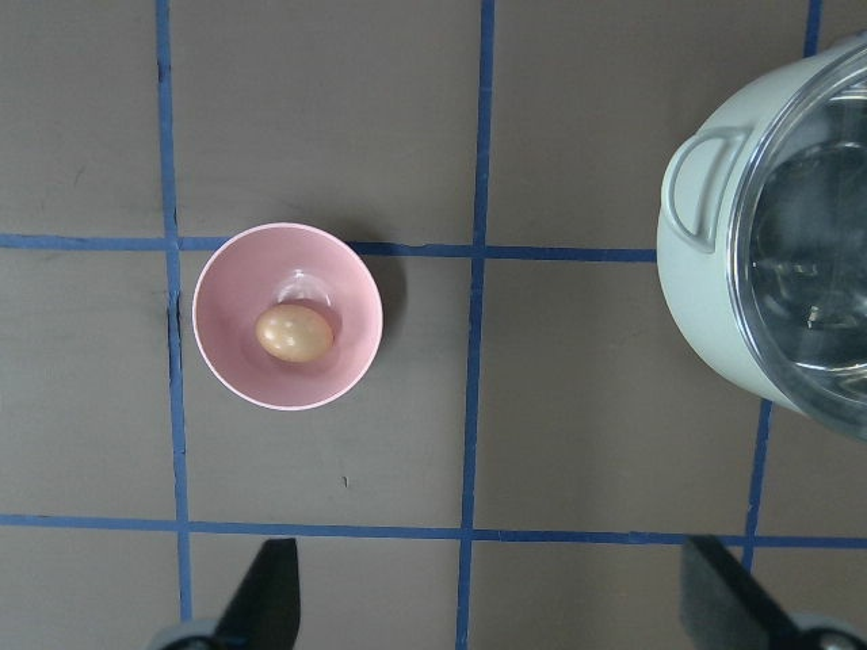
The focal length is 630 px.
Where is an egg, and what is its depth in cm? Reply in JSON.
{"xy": [294, 333], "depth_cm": 46.3}
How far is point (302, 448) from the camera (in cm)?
51.7
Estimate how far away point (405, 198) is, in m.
0.482
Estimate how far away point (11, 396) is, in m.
0.510
